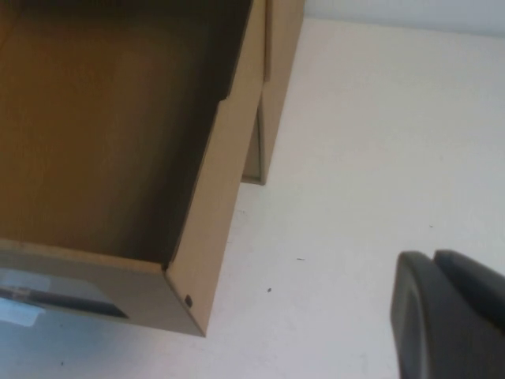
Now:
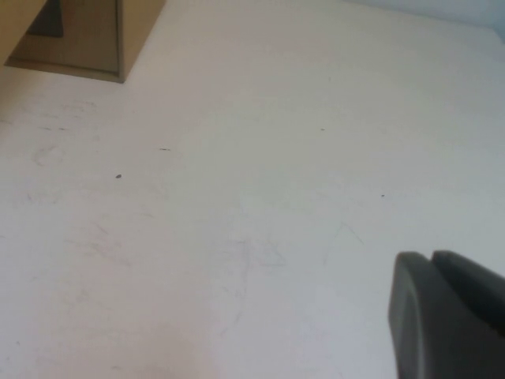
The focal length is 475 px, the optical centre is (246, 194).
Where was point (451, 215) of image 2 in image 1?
out of view
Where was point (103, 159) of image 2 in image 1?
[260, 272]
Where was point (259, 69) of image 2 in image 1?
[378, 154]
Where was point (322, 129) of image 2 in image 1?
[434, 228]
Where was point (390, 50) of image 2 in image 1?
out of view
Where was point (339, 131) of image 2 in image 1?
[449, 229]
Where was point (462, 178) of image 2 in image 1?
out of view
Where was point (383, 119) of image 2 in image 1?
[492, 211]
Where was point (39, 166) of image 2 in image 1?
[219, 281]
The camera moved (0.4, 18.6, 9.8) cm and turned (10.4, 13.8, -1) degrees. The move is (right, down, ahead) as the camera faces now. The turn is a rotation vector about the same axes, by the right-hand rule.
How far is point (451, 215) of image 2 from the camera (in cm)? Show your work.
Same point in image 1: out of view, so can't triangulate
Estimated depth ≈ 34.9 cm
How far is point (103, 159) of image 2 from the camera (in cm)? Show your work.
Same point in image 1: (260, 272)
Lens distortion: small
Without the rotation = (260, 272) rotated by (-10.4, -13.8, 1) degrees = (139, 367)
Disparity in y = 367 − 159 = 208 px
Pixels from centre = 367 − 194 = 173 px
Depth = (focal length × move down − pixels from centre × move ahead) / disparity = (475 × 18.6 − 173 × 9.8) / 208 = (8835 − 1695.4) / 208 = 7139.6 / 208 = 34.3 cm
